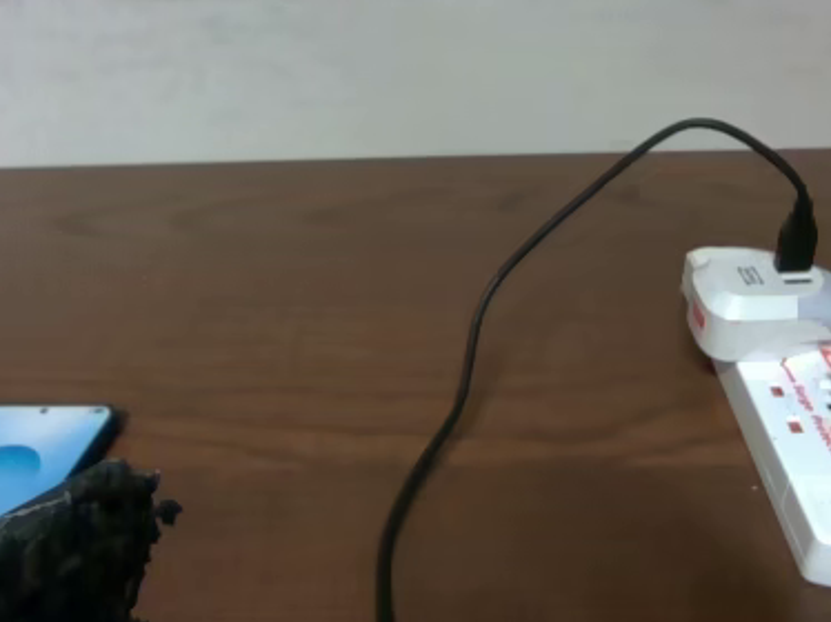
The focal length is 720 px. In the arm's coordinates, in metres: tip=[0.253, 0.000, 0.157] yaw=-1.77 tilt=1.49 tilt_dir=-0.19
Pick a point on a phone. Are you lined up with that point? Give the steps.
Phone: pixel (21, 445)
Where the gripper would land if lowered vertically: below the image
Offset right in the image ≈ -0.223 m
Offset up in the image ≈ 0.176 m
Image right, in the arm's axes = (cos(yaw), sin(yaw)) = (cos(-1.77), sin(-1.77)) = (-0.198, -0.980)
Image up, in the arm's axes = (-sin(yaw), cos(yaw)) = (0.980, -0.198)
Move = offset right × image right + offset up × image up = -0.223 × (-0.198, -0.980) + 0.176 × (0.980, -0.198) = (0.217, 0.184) m
Target = tip + move = (0.253, 0.000) + (0.217, 0.184) = (0.470, 0.184) m
Length of the move = √(0.217² + 0.184²) = 0.285 m
Lined up (within 0.02 m)? 0.285 ≥ 0.02, so no
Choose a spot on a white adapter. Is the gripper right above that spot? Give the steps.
White adapter: pixel (767, 316)
Where the gripper would land if lowered vertically: below the image
Offset right in the image ≈ 0.118 m
Offset up in the image ≈ 0.208 m
Image right, in the arm's axes = (cos(yaw), sin(yaw)) = (cos(-1.77), sin(-1.77)) = (-0.198, -0.980)
Image up, in the arm's axes = (-sin(yaw), cos(yaw)) = (0.980, -0.198)
Move = offset right × image right + offset up × image up = 0.118 × (-0.198, -0.980) + 0.208 × (0.980, -0.198) = (0.180, -0.157) m
Target = tip + move = (0.253, 0.000) + (0.180, -0.157) = (0.433, -0.157) m
Length of the move = √(0.180² + (-0.157)²) = 0.239 m
Lined up (within 0.02 m)? 0.239 ≥ 0.02, so no
